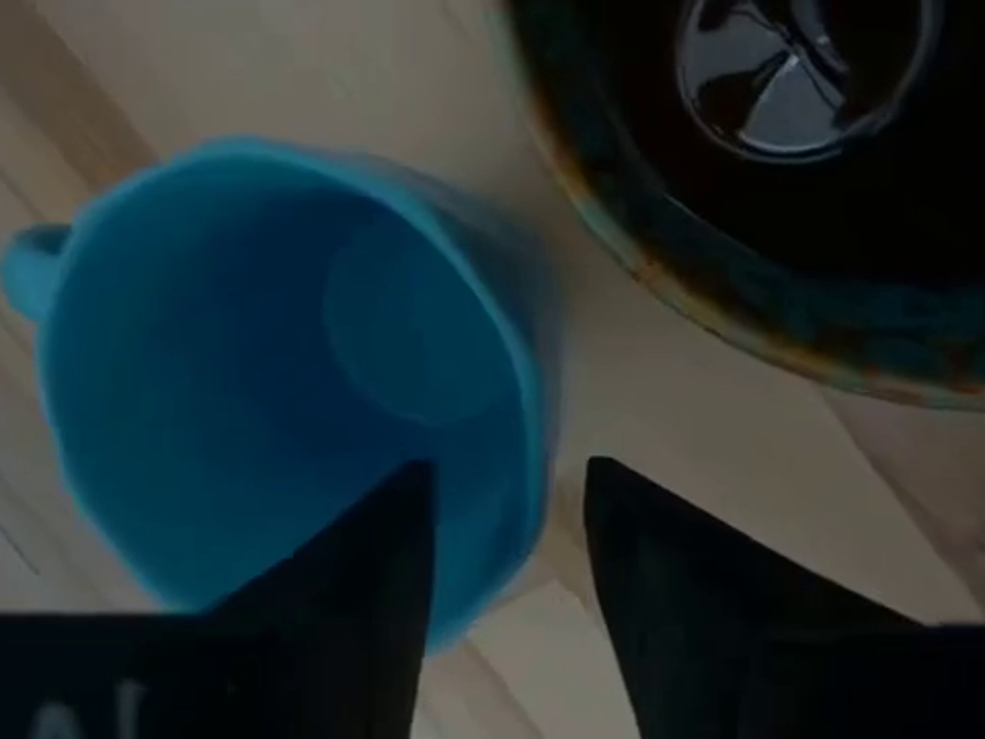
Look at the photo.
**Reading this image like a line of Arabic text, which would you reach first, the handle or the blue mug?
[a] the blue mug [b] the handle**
a

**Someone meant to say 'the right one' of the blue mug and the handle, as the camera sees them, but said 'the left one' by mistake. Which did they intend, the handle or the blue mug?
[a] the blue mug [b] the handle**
a

